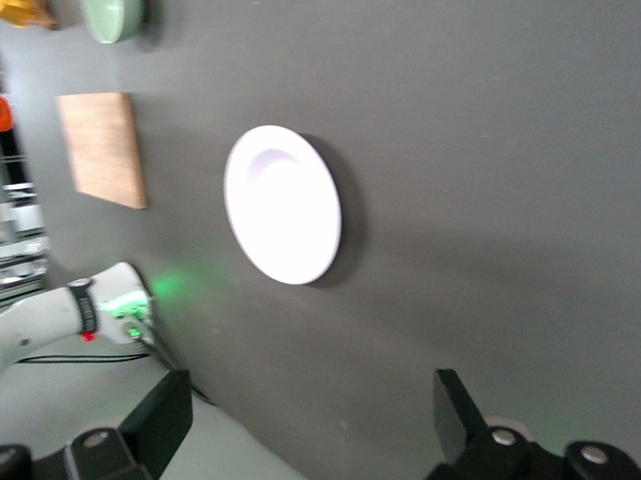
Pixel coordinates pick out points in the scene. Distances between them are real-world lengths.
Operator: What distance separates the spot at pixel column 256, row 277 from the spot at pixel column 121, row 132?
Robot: 45.0 cm.
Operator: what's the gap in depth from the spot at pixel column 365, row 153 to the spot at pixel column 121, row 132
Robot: 37.4 cm.
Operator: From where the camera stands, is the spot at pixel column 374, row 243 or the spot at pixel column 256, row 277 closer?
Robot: The spot at pixel column 374, row 243.
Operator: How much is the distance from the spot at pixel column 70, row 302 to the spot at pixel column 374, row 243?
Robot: 75.5 cm.
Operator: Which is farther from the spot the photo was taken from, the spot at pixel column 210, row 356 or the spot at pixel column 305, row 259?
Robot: The spot at pixel column 210, row 356.
